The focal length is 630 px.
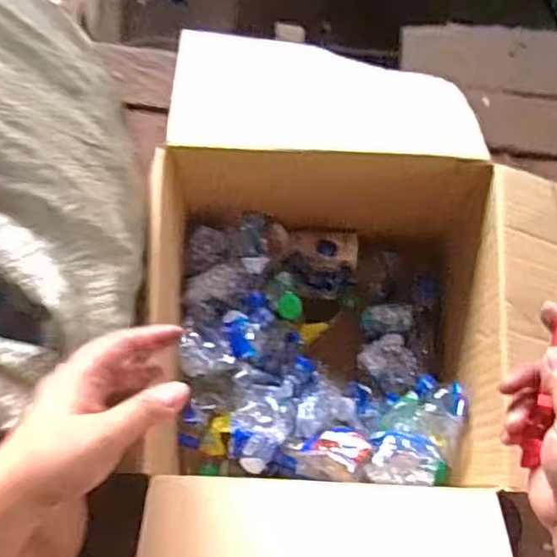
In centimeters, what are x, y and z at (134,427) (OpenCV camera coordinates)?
(-7.7, 8.1, 32.4)

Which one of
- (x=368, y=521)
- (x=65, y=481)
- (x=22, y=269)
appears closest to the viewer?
(x=65, y=481)

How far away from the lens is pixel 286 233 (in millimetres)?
928

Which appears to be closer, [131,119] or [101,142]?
[101,142]

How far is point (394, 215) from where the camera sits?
0.918 m

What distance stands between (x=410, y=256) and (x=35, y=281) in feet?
2.014

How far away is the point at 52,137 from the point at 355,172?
1.447 feet

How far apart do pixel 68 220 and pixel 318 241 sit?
1.586 feet

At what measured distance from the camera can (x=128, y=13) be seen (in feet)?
5.508

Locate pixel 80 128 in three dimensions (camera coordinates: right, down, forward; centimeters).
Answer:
(-19.2, -13.6, 65.1)

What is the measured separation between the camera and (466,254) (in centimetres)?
88.6

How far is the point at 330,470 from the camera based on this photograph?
0.754 meters

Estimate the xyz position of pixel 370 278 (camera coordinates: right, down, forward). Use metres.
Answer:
(0.135, 0.010, 0.953)

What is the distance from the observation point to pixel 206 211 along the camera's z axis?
939 mm

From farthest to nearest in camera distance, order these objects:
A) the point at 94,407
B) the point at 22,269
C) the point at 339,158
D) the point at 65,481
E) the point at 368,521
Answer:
1. the point at 339,158
2. the point at 368,521
3. the point at 22,269
4. the point at 94,407
5. the point at 65,481

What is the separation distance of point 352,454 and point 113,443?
1.662ft

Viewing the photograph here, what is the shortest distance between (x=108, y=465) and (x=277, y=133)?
587mm

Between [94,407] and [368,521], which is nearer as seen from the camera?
[94,407]

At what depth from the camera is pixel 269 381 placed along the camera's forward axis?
0.832 meters

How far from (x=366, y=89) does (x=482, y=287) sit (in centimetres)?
30.2

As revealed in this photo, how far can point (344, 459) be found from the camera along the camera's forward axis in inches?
29.98

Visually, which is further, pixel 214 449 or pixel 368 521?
pixel 214 449

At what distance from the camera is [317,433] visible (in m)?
0.821
